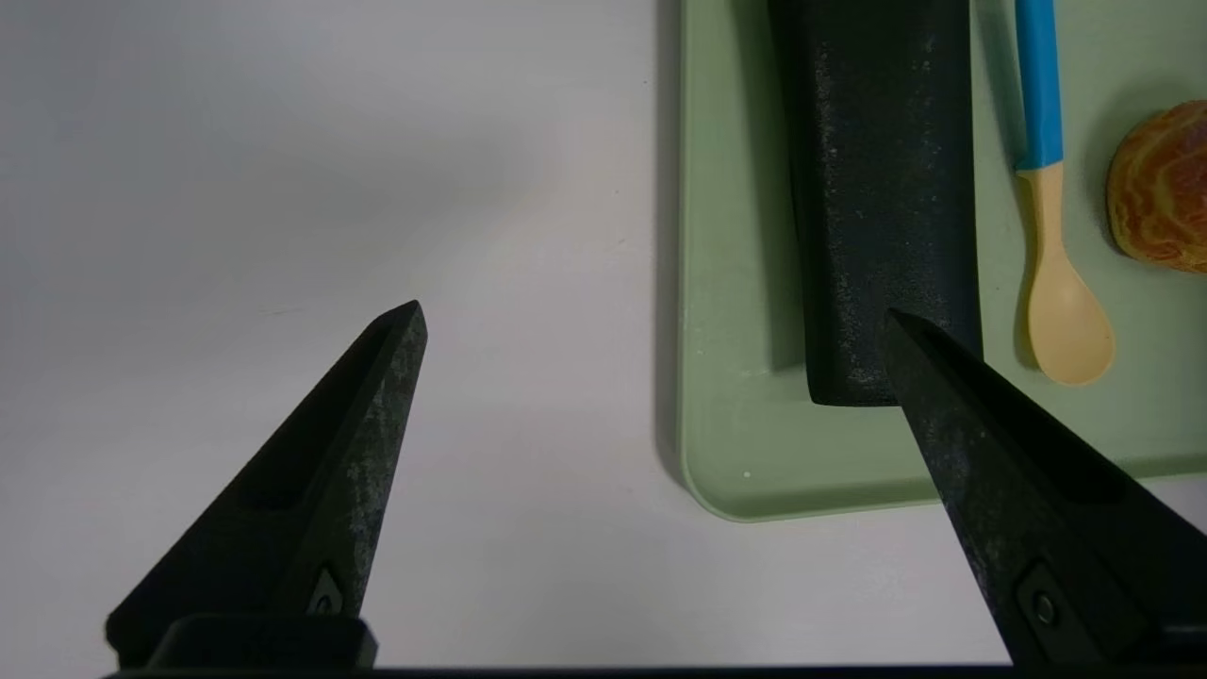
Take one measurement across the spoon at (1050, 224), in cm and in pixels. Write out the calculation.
Real size: about 15.9 cm
Edge pixels: (1017, 42), (1080, 385)
Size in pixels = sqrt((1080 - 1017)^2 + (385 - 42)^2) = 349 px
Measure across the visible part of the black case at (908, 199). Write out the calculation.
Real size: about 6.8 cm
Edge pixels: (794, 203), (973, 197)
Size in pixels = sqrt((973 - 794)^2 + (203 - 197)^2) = 179 px
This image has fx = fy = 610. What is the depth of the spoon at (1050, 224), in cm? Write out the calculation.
Depth = focal length * real size / size in pixels = 610 * 15.9 / 349 = 27.8 cm
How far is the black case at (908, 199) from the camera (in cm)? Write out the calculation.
Depth = focal length * real size / size in pixels = 610 * 6.8 / 179 = 23.2 cm
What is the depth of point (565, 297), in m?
0.243
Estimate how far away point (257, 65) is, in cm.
21.1
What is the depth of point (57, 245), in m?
0.208
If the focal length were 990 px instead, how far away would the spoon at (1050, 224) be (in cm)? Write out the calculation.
Depth = focal length * real size / size in pixels = 990 * 15.9 / 349 = 45.1 cm
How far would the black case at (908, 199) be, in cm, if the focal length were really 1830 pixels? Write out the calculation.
Depth = focal length * real size / size in pixels = 1830 * 6.8 / 179 = 69.5 cm
